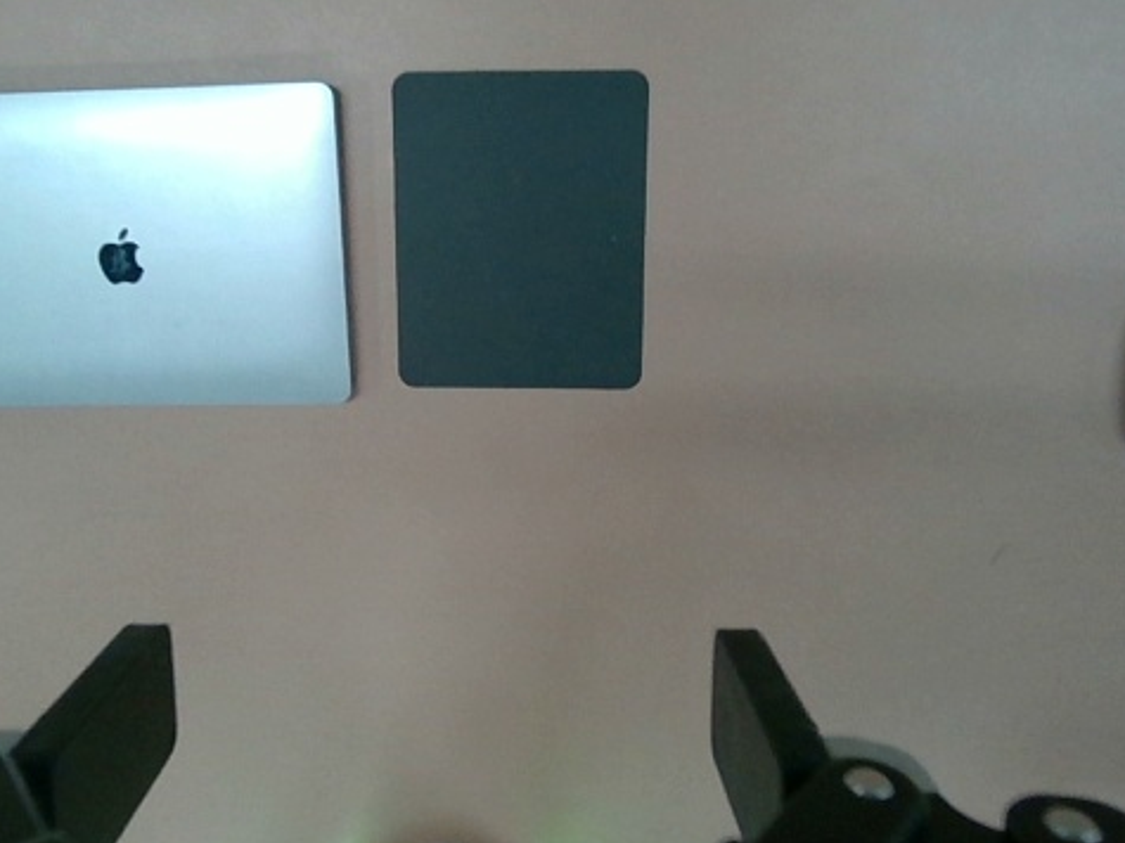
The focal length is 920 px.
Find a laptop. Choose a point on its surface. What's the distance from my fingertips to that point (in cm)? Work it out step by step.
Where the fingertips would meet: at (442, 676), depth ≈ 16.4 cm
Laptop: at (117, 247), depth ≈ 61.2 cm
Forward = object depth - fingertip depth = 61.2 - 16.4 = 44.8 cm
Right of the fingertips ≈ -24.6 cm
Down from the fingertips ≈ -11.7 cm
Distance = sqrt(forward^2 + right^2 + down^2) = sqrt(44.8^2 + (-24.6)^2 + (-11.7)^2) = 52.4 cm
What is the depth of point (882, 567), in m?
0.642
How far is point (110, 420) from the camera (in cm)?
64.5
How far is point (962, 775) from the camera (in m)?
0.673
